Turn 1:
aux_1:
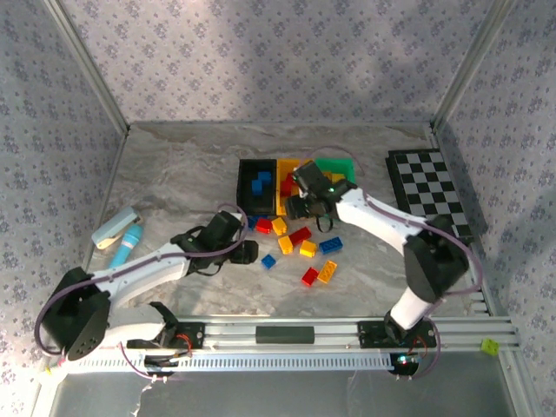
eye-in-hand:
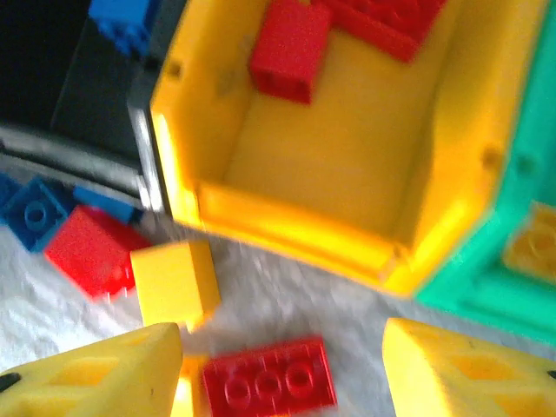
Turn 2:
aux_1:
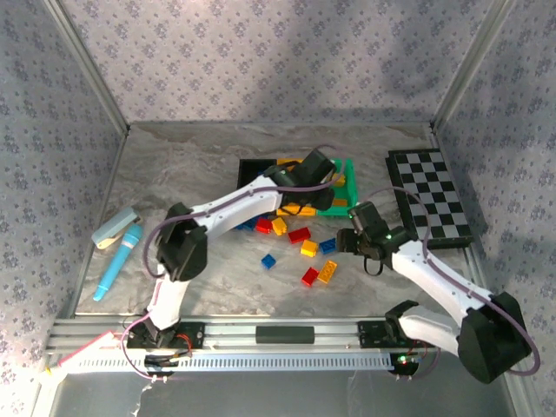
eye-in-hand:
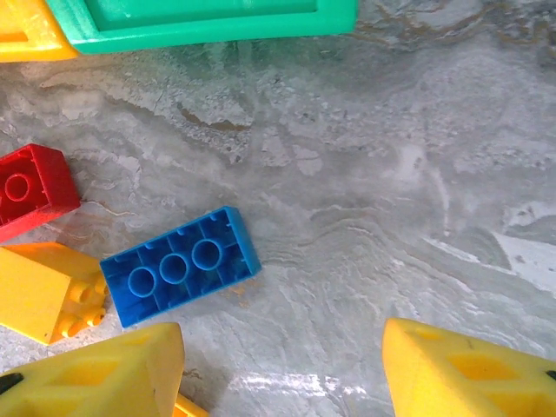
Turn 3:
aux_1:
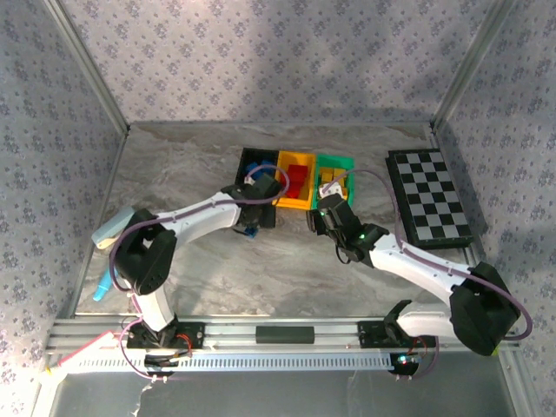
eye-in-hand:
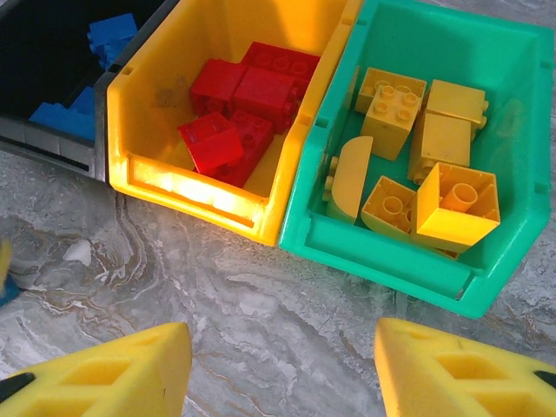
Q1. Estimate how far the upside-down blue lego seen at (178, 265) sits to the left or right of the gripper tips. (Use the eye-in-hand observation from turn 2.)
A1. left 46 mm

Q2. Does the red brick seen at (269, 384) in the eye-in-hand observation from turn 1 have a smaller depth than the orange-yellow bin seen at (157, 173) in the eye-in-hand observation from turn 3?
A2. yes

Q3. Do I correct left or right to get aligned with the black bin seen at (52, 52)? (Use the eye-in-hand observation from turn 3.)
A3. left

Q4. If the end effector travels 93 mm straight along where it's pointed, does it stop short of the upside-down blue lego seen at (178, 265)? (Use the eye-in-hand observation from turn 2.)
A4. no

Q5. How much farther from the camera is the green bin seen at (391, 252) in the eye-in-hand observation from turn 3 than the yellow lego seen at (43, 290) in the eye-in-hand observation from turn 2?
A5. 42 mm

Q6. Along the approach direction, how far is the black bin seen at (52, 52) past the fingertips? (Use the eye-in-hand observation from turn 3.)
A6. 237 mm

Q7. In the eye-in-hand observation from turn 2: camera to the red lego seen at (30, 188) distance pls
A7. 156 mm

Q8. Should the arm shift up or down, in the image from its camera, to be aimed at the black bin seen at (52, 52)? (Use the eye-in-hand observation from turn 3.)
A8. up

